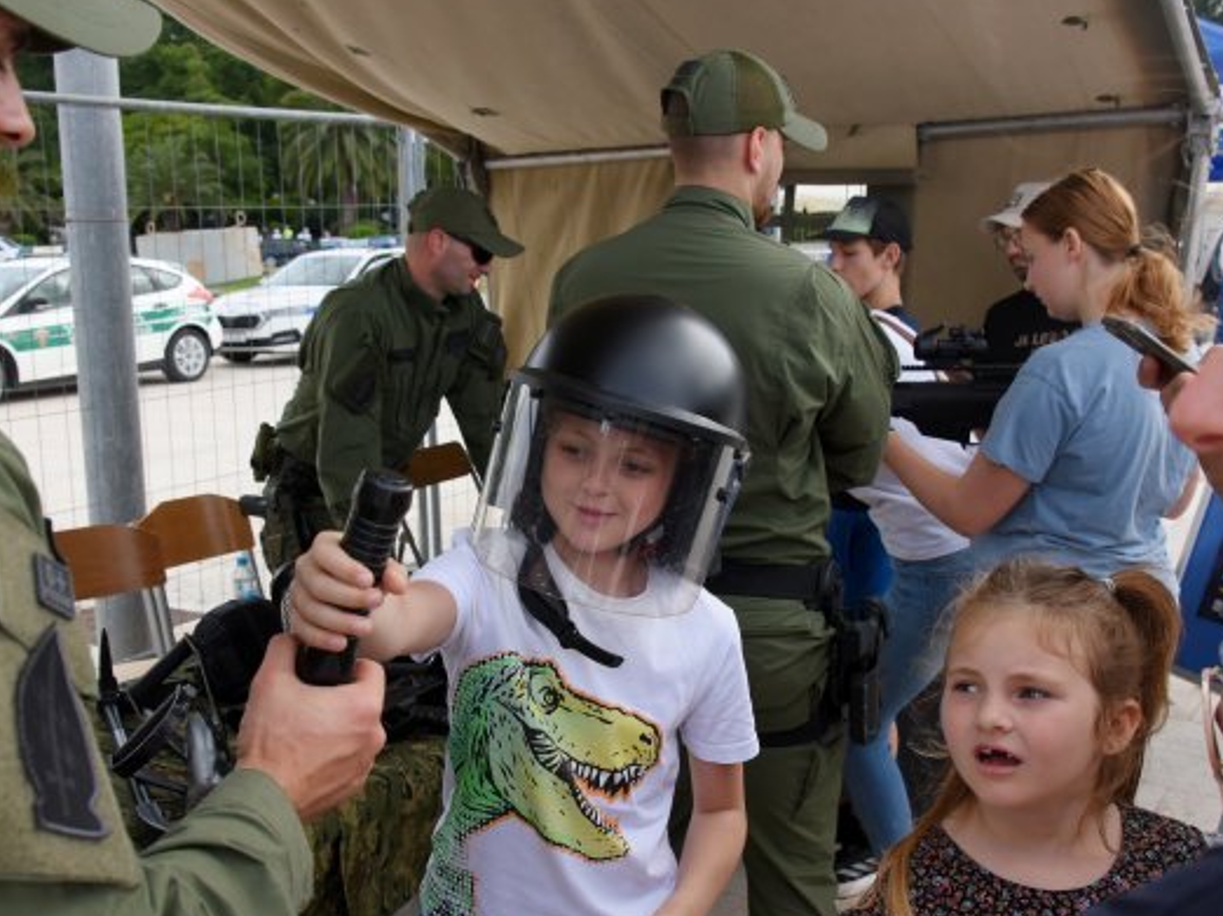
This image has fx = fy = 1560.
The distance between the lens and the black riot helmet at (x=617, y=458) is 1.660 m.
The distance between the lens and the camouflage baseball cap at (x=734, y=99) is 2.372 m.
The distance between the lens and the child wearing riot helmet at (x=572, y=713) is 1.629 m.
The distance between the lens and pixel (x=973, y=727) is 1.650 m.
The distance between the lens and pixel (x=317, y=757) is 1.274 m.
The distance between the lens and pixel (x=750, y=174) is 2.413 m.
